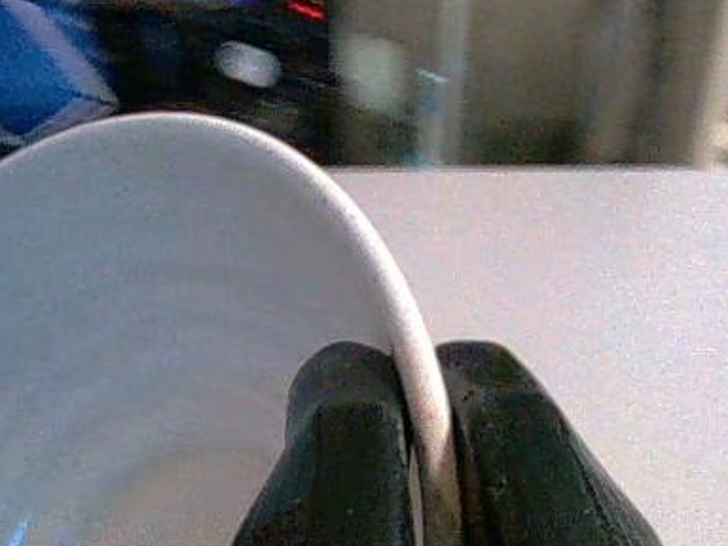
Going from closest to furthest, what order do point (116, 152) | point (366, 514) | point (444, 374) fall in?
point (366, 514)
point (444, 374)
point (116, 152)

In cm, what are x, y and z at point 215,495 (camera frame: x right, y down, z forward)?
(-2.8, 4.2, 14.0)

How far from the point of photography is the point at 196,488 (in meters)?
0.143

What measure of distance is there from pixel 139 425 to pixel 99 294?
0.089 ft

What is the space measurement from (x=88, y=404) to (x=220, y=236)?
1.92 inches

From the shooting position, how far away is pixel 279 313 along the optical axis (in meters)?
0.131

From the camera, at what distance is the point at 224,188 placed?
124 millimetres

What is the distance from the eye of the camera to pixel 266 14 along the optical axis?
0.944 m

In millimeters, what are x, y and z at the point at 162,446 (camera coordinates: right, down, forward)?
(-40, 34, 149)

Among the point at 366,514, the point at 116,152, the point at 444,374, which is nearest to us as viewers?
the point at 366,514

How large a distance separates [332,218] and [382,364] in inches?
0.90

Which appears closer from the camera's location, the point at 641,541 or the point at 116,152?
the point at 641,541

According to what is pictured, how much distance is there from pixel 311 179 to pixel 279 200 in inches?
0.58

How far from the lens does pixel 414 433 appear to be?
76 millimetres

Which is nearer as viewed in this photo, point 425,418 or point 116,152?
point 425,418

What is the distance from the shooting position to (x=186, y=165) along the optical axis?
12.7 cm

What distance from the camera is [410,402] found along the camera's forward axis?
77 mm

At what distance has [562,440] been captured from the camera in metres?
0.070

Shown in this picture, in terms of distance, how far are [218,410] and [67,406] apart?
0.032 metres

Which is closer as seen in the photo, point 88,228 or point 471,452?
point 471,452

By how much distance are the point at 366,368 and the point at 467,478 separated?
0.018m

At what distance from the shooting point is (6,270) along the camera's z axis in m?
0.145

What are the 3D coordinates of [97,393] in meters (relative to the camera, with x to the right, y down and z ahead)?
(-0.053, 0.024, 0.151)
